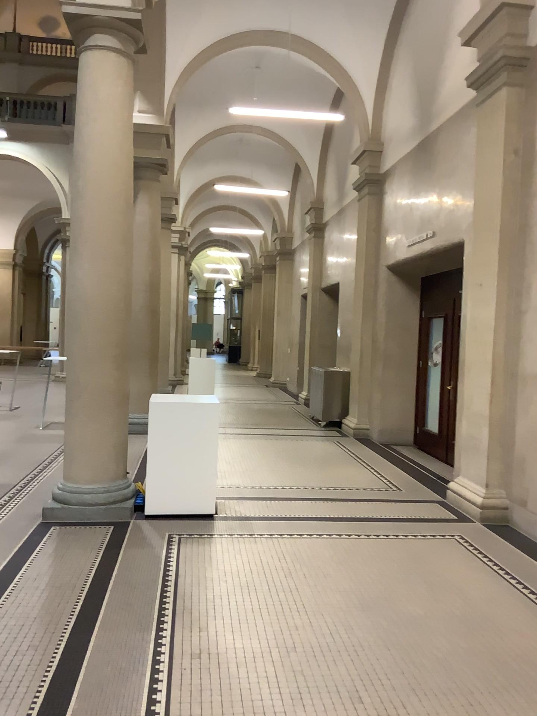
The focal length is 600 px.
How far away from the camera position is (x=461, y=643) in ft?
10.4

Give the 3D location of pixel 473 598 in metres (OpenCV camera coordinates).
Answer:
(1.28, 1.55, 3.73)

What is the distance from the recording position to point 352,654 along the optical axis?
9.85ft

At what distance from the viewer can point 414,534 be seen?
4.88 meters

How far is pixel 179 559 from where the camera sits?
4.10m

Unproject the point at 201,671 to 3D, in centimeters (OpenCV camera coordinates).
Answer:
(-31, 151, 280)

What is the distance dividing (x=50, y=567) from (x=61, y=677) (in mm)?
1274

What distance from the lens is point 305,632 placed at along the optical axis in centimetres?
320

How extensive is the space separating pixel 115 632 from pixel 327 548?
1842mm

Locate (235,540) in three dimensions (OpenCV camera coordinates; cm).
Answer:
(-25, 144, 453)

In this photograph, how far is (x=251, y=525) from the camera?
15.9 feet

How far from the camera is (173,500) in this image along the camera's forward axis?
4.82 m

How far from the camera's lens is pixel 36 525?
4.61m

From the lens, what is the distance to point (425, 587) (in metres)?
3.85
